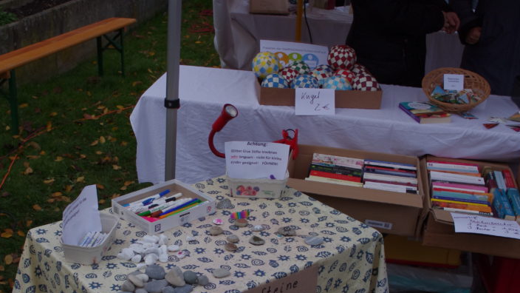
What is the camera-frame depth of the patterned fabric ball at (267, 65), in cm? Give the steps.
Edge pixels: (251, 65), (280, 65)
True size across the line of sight ≈ 15.5 cm
Size in the image = 280 − 251 = 29 px
Focal length ≈ 620 px
Distance = focal length × true size / size in the image = 620 × 15.5 / 29 = 331.4 cm
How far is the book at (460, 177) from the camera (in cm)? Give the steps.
Edge pixels: (430, 176), (483, 179)
True size across the line of sight ≈ 25.2 cm
Size in the image = √((483 − 430)² + (179 − 176)²) = 53 px
Distance = focal length × true size / size in the image = 620 × 25.2 / 53 = 294.8 cm
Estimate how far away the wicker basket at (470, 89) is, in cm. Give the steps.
Edge pixels: (421, 87), (490, 92)
True size across the line of sight ≈ 36.8 cm
Size in the image = √((490 − 421)² + (92 − 87)²) = 69 px
Distance = focal length × true size / size in the image = 620 × 36.8 / 69 = 330.7 cm
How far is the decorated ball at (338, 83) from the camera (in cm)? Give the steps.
Edge pixels: (321, 83), (351, 84)
True size across the line of sight ≈ 15.4 cm
Size in the image = √((351 − 321)² + (84 − 83)²) = 30 px
Distance = focal length × true size / size in the image = 620 × 15.4 / 30 = 318.3 cm
